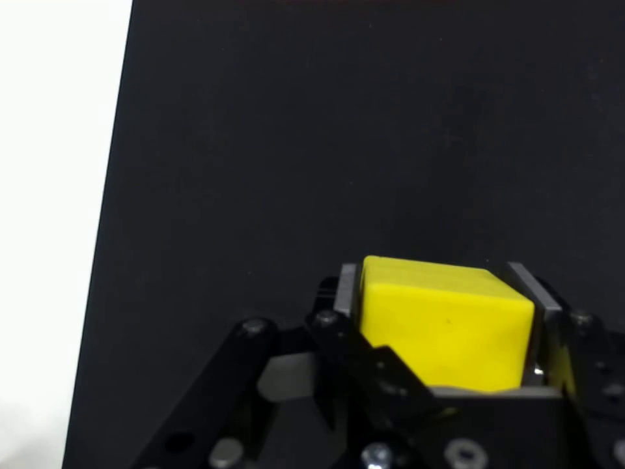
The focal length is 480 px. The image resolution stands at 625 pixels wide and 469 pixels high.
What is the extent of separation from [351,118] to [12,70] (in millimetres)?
202

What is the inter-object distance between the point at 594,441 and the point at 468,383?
6.8 centimetres

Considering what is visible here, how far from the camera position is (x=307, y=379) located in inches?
4.89

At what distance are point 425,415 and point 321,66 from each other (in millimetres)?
222

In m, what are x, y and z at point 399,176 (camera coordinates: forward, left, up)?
(0.262, -0.048, 0.032)

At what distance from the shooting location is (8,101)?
29.7 cm

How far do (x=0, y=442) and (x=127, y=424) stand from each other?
0.085 metres

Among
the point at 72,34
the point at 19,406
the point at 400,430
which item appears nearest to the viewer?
the point at 400,430

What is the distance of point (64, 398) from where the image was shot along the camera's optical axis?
30.4 centimetres

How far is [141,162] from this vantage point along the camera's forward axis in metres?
0.286

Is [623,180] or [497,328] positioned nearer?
[497,328]

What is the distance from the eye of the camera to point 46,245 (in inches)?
11.79

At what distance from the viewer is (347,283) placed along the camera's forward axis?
15.3 centimetres

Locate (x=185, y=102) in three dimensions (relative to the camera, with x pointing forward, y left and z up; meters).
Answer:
(0.279, 0.072, 0.075)

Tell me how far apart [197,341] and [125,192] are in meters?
0.097

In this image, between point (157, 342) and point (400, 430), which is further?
point (157, 342)

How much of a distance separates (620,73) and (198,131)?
0.762 ft

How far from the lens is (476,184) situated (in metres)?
0.256

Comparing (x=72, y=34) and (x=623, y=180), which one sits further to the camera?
(x=72, y=34)

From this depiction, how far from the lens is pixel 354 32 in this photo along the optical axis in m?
0.262

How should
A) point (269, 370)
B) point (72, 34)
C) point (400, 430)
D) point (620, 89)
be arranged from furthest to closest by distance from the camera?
point (72, 34) → point (620, 89) → point (269, 370) → point (400, 430)

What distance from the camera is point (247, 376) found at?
0.343 ft

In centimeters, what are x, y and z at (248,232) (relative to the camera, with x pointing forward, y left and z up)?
(27.8, 3.6, 0.1)
